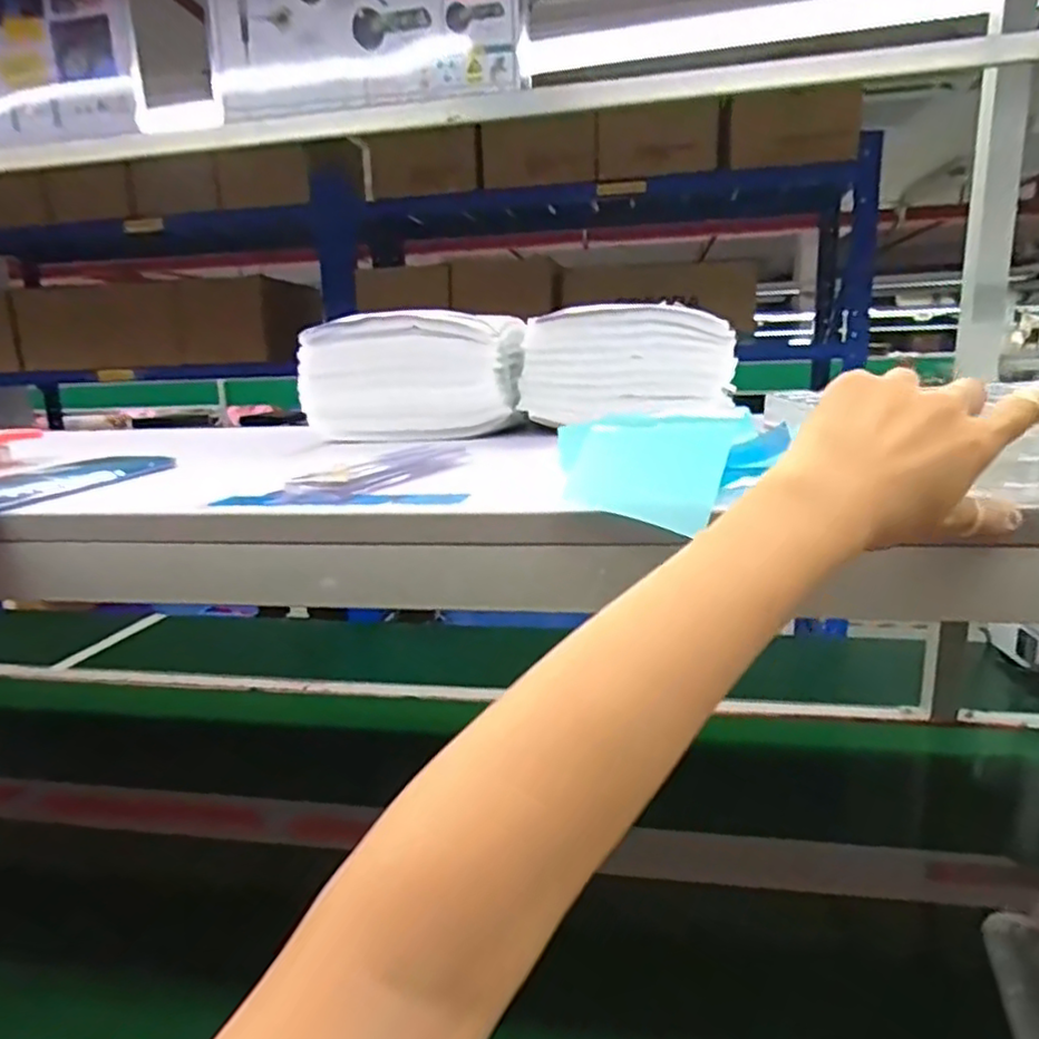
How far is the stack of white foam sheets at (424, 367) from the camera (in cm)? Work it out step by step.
Opposite edges: (297, 374), (521, 374)
Real size ≈ 25.8 cm
Size in pixels = 521 - 297 = 224 px
Focal length ≈ 710 px
Depth = focal length × real size / size in pixels = 710 × 25.8 / 224 = 81.8 cm
